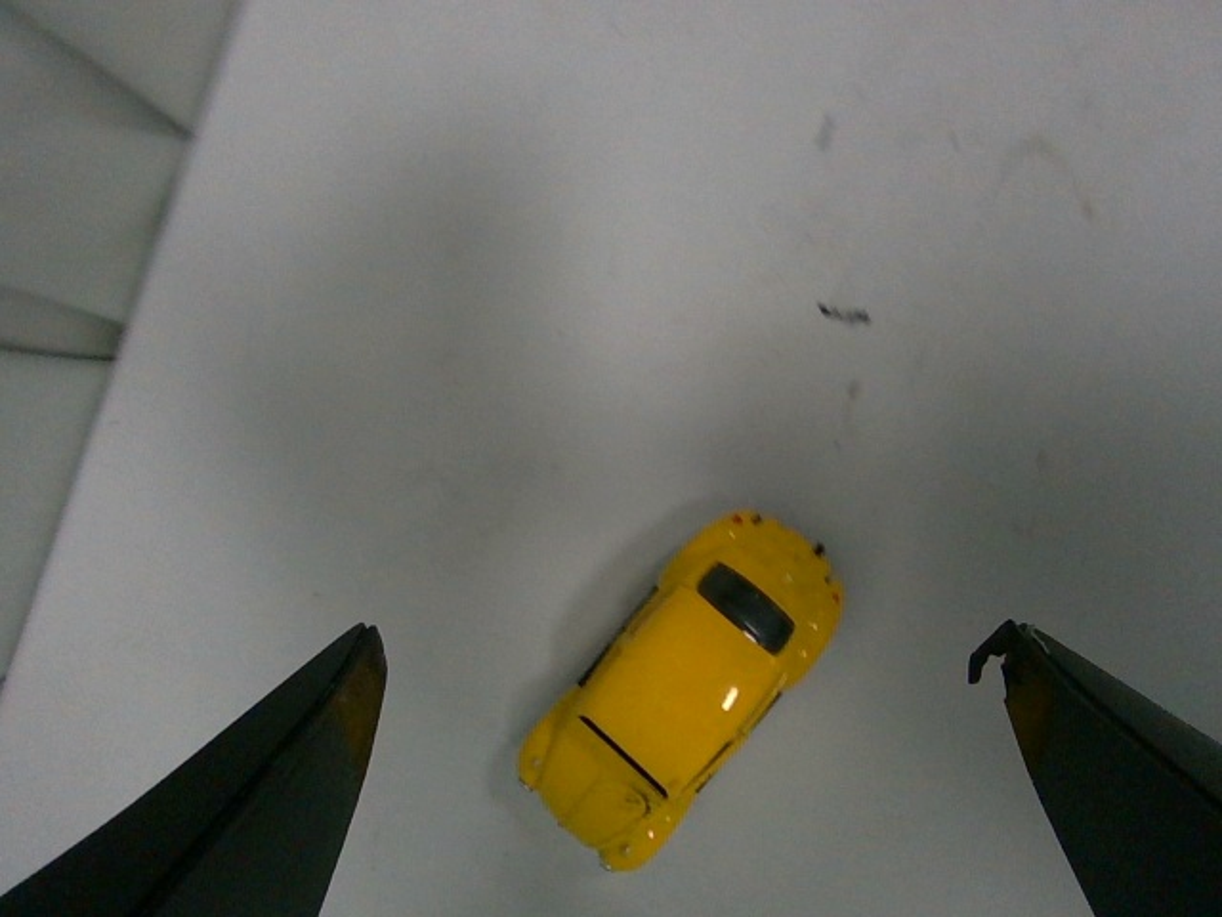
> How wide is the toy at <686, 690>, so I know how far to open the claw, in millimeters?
The toy at <686, 690>: about 41mm.
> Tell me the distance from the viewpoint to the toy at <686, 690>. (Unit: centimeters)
Roughly 18.0cm from the viewpoint.
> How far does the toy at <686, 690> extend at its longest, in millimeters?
97mm end to end.
